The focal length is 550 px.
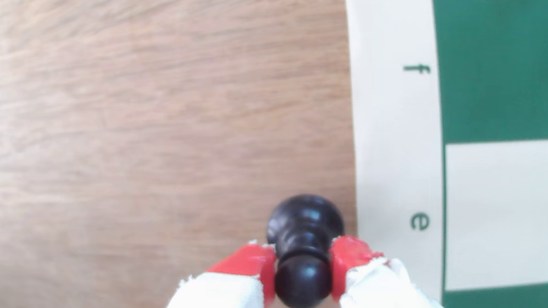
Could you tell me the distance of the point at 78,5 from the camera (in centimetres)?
14.4

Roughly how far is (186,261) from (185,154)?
0.030 m

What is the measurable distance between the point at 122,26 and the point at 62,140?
0.039 m

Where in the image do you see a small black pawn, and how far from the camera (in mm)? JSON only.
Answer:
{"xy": [304, 245], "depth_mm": 114}

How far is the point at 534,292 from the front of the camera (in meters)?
0.124

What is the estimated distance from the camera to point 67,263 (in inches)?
6.14

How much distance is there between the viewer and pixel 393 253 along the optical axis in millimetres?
132

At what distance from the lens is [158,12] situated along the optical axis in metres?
0.139

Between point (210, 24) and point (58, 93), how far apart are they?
5.2 cm

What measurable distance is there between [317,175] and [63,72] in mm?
80

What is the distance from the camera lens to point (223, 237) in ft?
0.467

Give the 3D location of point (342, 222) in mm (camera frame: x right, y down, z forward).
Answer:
(16, 16, 128)

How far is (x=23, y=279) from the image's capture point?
16.1 cm

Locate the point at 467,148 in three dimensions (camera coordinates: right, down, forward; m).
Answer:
(0.047, -0.001, 0.125)

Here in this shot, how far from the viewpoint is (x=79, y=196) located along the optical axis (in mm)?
152
